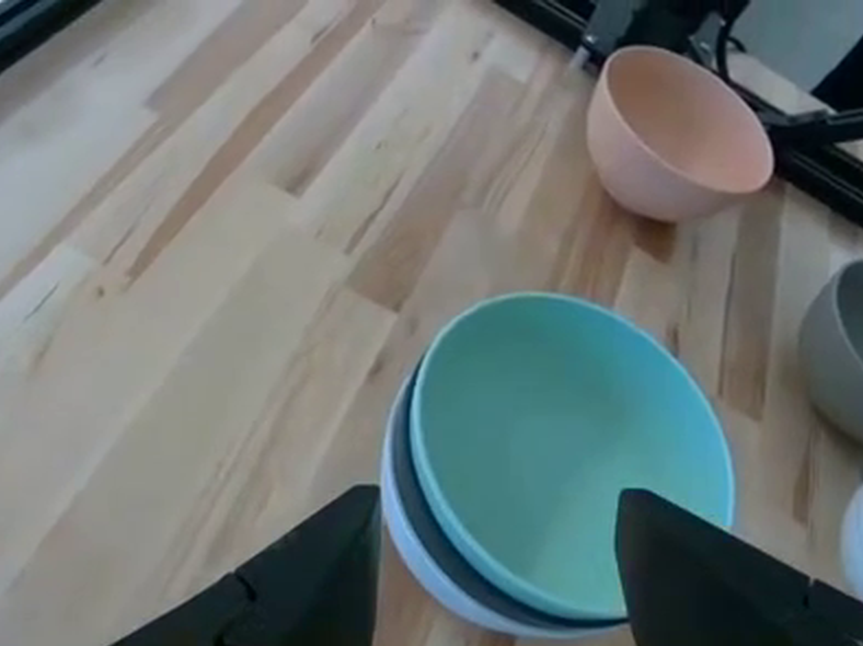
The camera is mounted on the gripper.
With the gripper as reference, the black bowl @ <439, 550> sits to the left.
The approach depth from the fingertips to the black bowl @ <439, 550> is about 6 inches.
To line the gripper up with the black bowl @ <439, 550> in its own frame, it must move 4 inches down.
